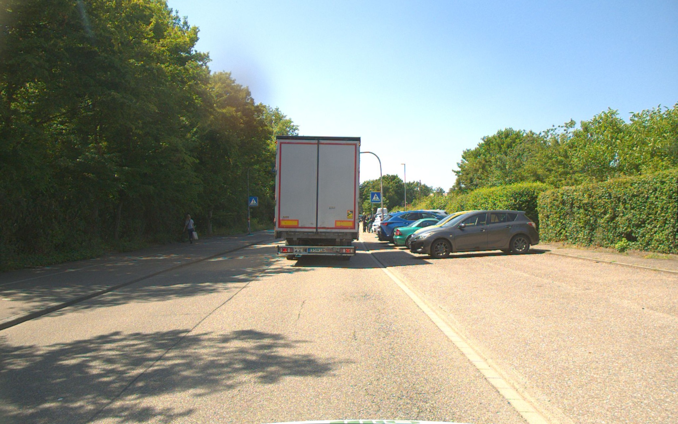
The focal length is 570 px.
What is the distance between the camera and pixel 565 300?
10294 mm

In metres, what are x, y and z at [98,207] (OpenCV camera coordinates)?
(-10.84, -0.05, 25.08)

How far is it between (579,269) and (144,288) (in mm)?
10720

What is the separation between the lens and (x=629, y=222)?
16722 millimetres

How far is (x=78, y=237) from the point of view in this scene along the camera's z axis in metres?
22.9

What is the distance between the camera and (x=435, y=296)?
10.8m

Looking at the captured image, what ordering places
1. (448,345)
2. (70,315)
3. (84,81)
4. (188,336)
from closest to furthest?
(448,345), (188,336), (70,315), (84,81)

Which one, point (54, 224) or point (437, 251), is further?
point (54, 224)

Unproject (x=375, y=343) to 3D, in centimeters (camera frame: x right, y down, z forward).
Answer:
(38, 157, 698)

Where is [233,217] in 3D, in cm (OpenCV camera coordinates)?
(-974, 73, 5003)

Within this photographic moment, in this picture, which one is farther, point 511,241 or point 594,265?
point 511,241

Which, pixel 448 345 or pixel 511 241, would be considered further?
pixel 511 241

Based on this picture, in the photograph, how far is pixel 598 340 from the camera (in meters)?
6.61

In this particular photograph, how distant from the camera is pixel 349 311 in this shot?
929cm

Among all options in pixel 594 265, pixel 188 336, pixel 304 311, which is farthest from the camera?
pixel 594 265

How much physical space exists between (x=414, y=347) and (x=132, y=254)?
21.6m

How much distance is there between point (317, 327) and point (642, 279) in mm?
7366

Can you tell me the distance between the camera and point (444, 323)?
26.9 ft

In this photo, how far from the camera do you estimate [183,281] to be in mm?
14975

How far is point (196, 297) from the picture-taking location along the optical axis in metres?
11.6

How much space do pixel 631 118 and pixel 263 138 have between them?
31167mm

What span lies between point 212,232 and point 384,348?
4246 centimetres

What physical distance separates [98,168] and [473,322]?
19252 millimetres
